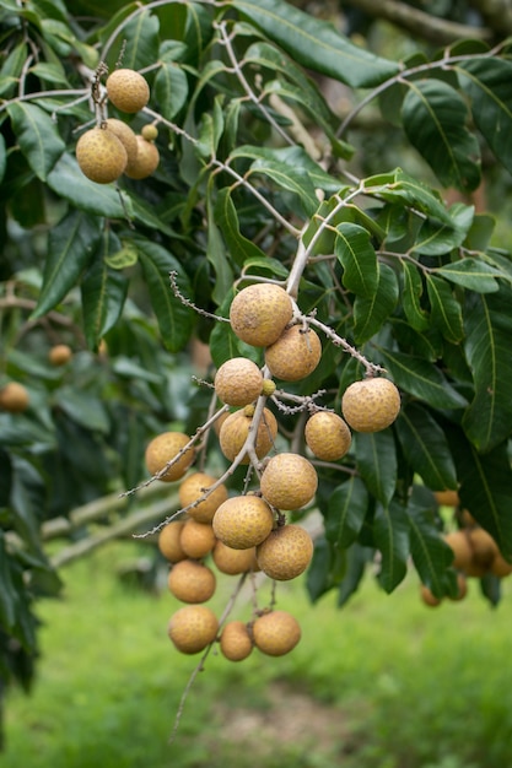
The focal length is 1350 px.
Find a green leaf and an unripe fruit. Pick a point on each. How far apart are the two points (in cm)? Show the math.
Green leaf: pixel (163, 293), depth ≈ 66.6 cm
Unripe fruit: pixel (260, 313), depth ≈ 51.0 cm
Offset in the image plane ≈ 5.0 cm
Depth offset = 66.6 - 51.0 = 15.6 cm
Total distance = √(offset in the image plane² + depth offset²) = √(5.0² + 15.6²) = 16.4 cm
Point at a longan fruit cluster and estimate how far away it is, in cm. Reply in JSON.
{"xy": [119, 136], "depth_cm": 61.9}
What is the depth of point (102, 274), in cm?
67.8
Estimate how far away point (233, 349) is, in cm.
59.2
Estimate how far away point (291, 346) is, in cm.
51.5
